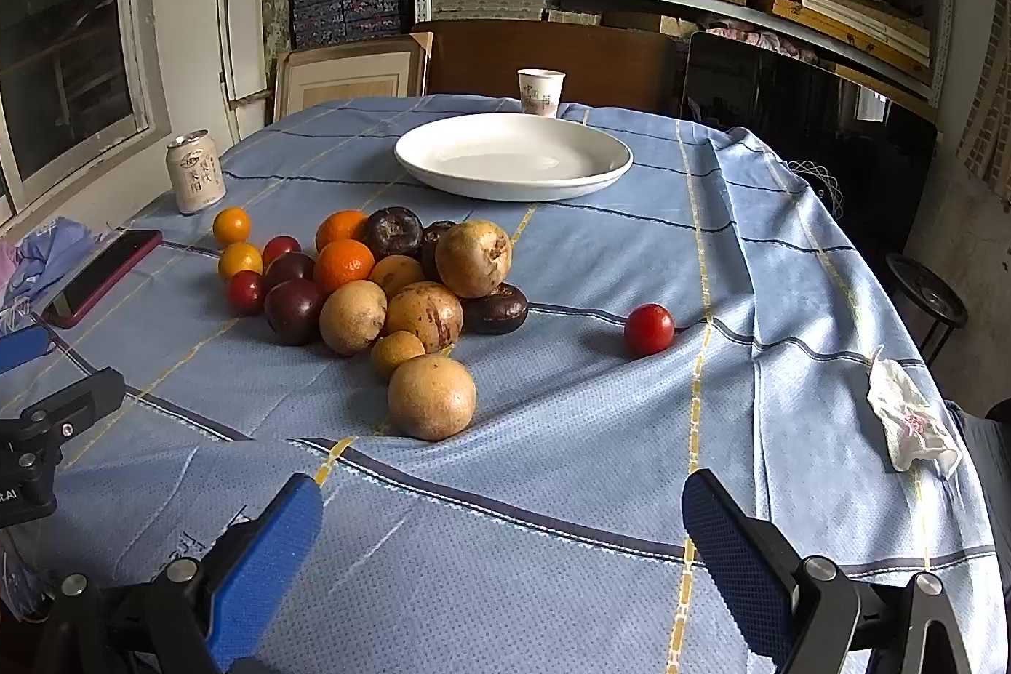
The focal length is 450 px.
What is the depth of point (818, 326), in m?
0.286
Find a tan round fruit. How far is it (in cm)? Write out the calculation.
Pixel: (430, 390)
Edges: (388, 397), (475, 397)
Span in pixels = 475 - 388 = 87 px
True span ~ 4.0 cm
Distance = focal length * true span / span in pixels = 450 * 4.0 / 87 = 20.7 cm
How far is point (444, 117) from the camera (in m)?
0.661
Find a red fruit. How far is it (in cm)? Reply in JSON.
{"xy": [245, 289], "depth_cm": 27.3}
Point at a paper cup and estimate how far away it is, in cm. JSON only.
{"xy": [540, 88], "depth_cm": 59.8}
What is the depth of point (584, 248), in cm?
35.6
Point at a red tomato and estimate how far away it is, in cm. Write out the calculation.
Pixel: (649, 331)
Edges: (640, 306), (656, 353)
Span in pixels = sqrt((656 - 640)**2 + (353 - 306)**2) = 50 px
True span ~ 2.9 cm
Distance = focal length * true span / span in pixels = 450 * 2.9 / 50 = 26.1 cm
